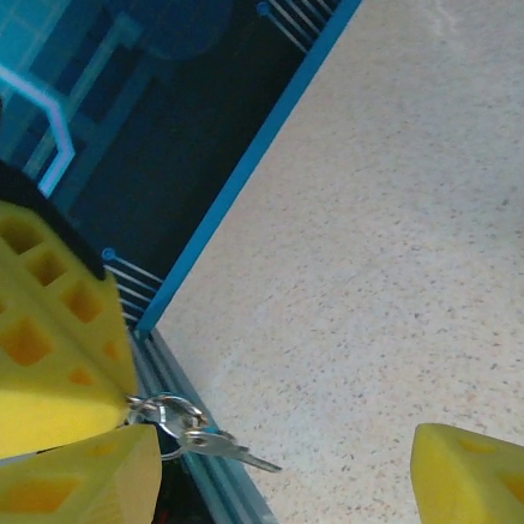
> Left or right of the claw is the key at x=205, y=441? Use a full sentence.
To center on the key at x=205, y=441, the arm must translate left.
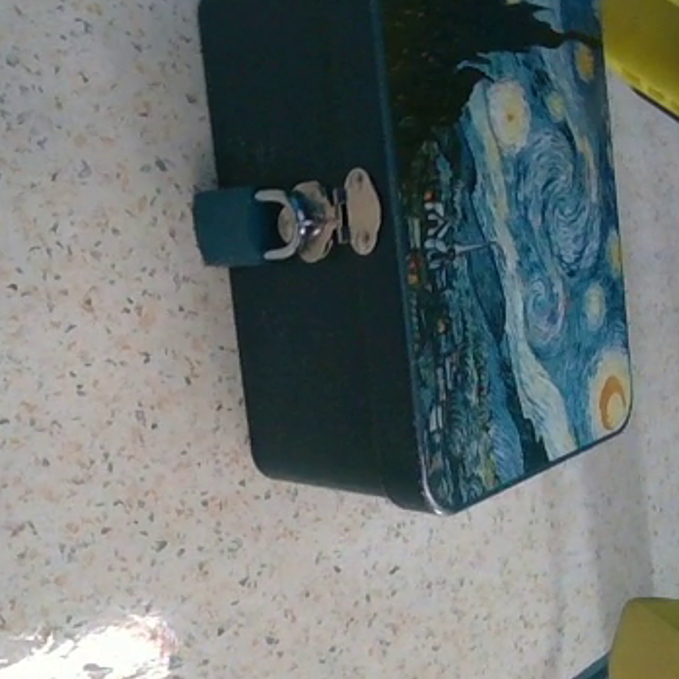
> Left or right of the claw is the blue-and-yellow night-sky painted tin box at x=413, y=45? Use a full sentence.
To center on the blue-and-yellow night-sky painted tin box at x=413, y=45, the arm must translate right.
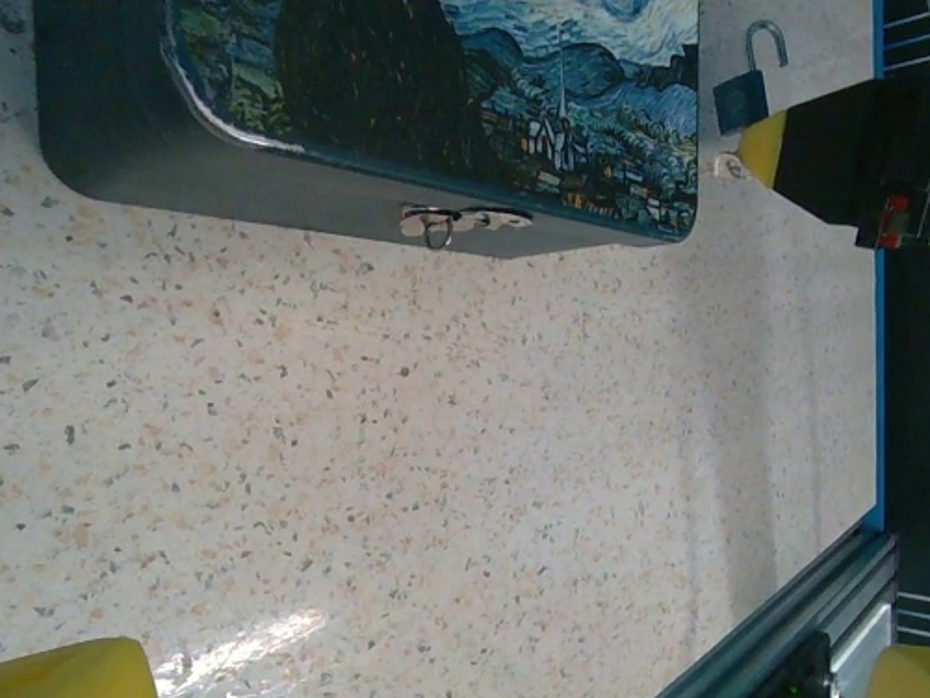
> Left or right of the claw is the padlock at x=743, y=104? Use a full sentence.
To center on the padlock at x=743, y=104, the arm must translate right.
